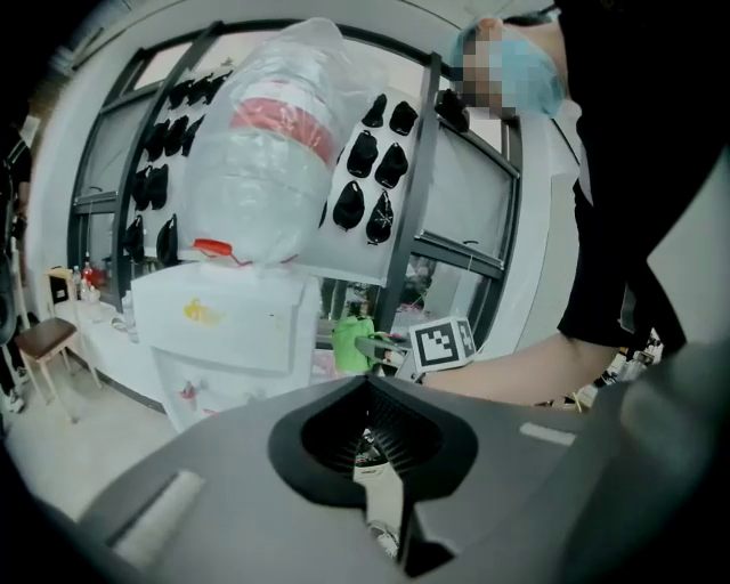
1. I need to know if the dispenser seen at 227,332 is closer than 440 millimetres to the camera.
yes
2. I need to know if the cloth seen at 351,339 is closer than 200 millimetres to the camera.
no
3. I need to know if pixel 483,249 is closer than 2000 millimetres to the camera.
yes
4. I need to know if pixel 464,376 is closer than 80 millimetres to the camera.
no
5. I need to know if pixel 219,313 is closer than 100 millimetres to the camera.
no
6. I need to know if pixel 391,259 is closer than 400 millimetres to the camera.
no
